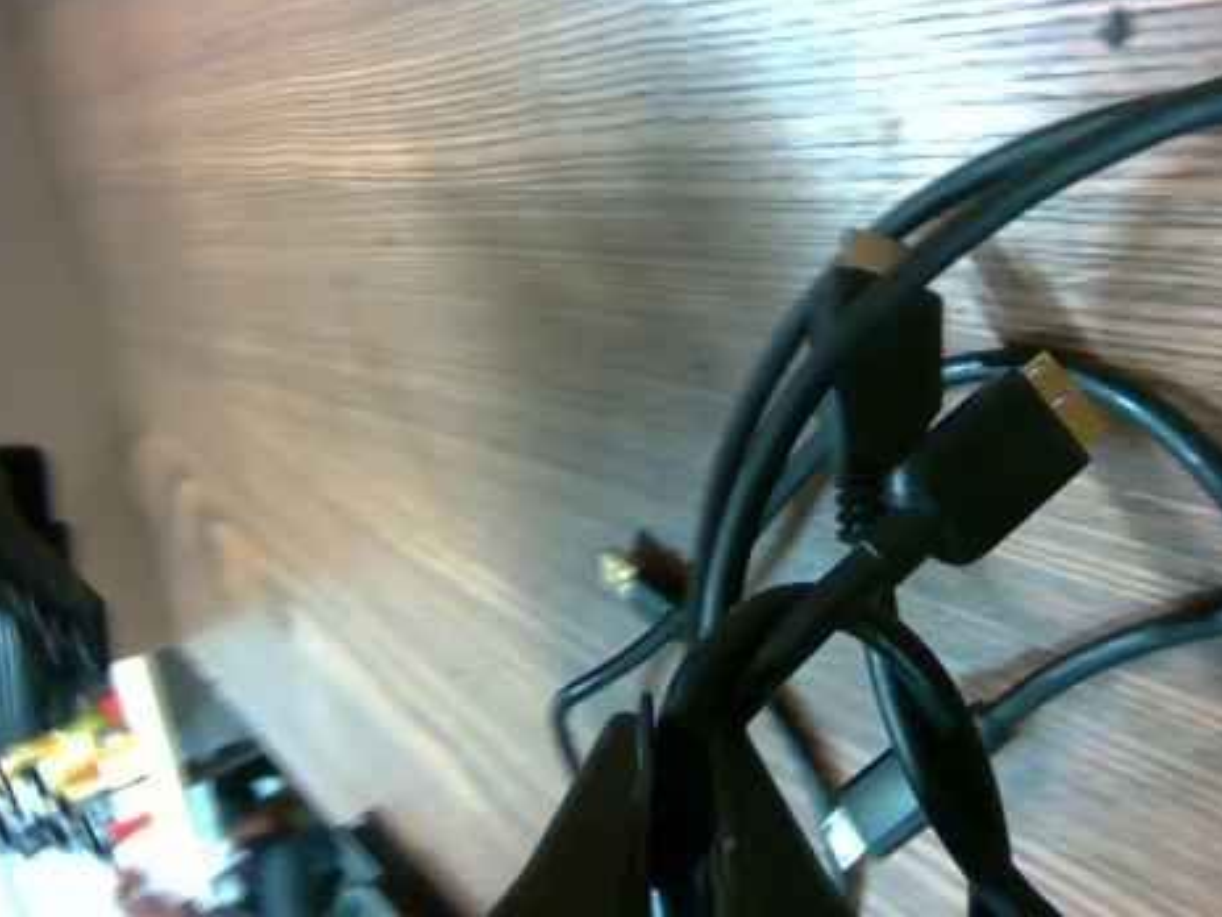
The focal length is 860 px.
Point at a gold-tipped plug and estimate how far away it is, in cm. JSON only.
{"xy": [1046, 378], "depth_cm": 11.3}
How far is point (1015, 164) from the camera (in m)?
0.136
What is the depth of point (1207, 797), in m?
0.144
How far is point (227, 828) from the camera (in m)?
2.139
